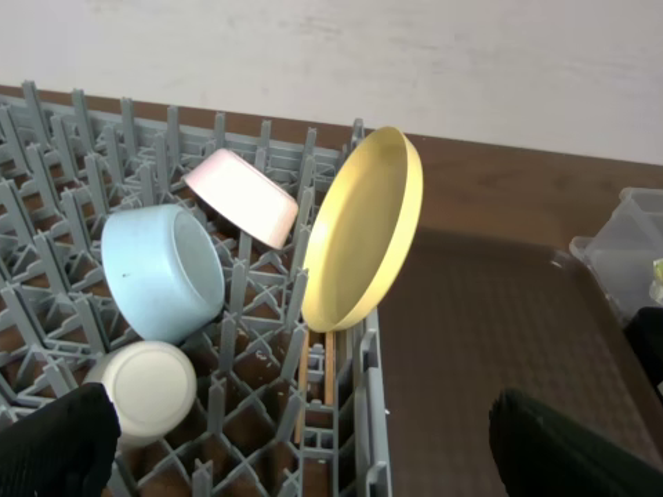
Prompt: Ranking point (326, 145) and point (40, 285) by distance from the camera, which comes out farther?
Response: point (326, 145)

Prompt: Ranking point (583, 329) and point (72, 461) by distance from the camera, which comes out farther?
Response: point (583, 329)

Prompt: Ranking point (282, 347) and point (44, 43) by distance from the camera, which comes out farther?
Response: point (44, 43)

